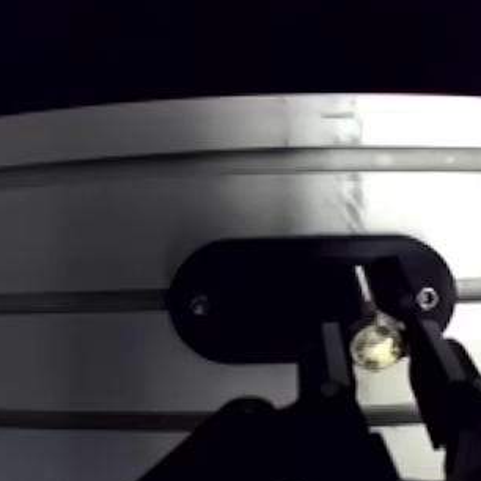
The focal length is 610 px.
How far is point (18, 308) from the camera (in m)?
0.232
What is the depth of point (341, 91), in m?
0.211
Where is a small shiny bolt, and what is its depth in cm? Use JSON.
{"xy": [425, 296], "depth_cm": 21.6}
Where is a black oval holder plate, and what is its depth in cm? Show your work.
Location: (257, 291)
Opposite edges: (167, 303), (454, 295)
Size in the image = √((454 − 167)² + (303 − 295)²) = 287 px
Actual size ≈ 10.5 cm
Depth = focal length × actual size ÷ size in the image = 610 × 10.5 ÷ 287 = 22.3 cm
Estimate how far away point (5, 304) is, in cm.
23.1
